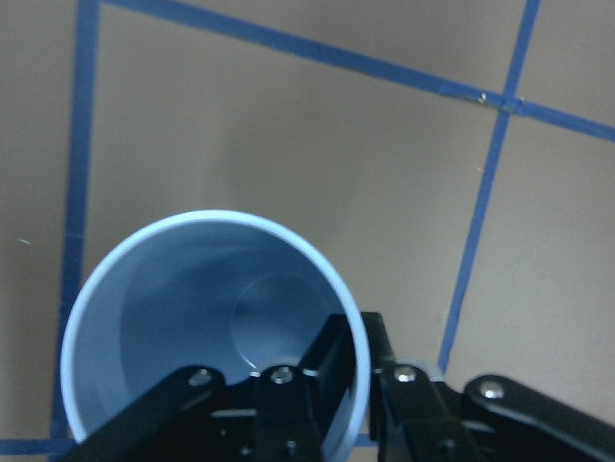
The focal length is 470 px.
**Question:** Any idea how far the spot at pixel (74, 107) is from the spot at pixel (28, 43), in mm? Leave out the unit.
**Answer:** 33

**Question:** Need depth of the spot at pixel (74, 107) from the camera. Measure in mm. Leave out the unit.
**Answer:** 229

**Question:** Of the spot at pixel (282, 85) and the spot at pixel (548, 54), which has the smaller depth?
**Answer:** spot at pixel (282, 85)

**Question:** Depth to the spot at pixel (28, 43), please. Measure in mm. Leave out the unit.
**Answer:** 218

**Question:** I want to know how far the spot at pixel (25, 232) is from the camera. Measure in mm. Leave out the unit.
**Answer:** 236

